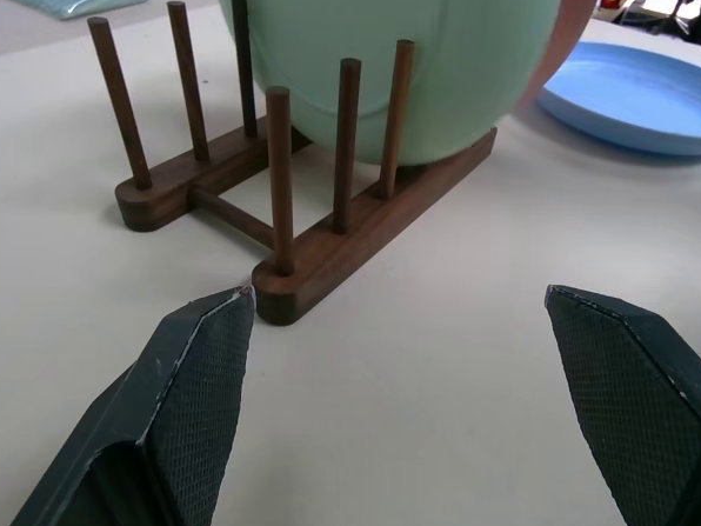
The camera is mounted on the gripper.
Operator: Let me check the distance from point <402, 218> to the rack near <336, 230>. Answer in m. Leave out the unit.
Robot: 0.05
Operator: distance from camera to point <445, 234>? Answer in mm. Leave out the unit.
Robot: 265
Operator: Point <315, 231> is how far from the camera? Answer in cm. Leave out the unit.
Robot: 23
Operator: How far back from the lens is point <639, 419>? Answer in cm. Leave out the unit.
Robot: 7
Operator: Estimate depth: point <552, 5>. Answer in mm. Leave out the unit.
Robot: 191
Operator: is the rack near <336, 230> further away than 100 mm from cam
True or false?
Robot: True.
